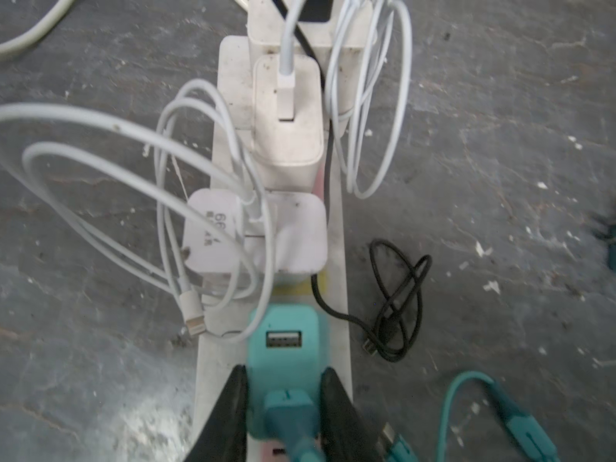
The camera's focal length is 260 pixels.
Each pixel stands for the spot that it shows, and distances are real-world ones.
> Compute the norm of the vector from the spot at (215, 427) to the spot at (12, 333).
Around 16.5 centimetres, point to point.
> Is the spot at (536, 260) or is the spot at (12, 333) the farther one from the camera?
It's the spot at (536, 260).
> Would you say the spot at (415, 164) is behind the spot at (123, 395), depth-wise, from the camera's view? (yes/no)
yes
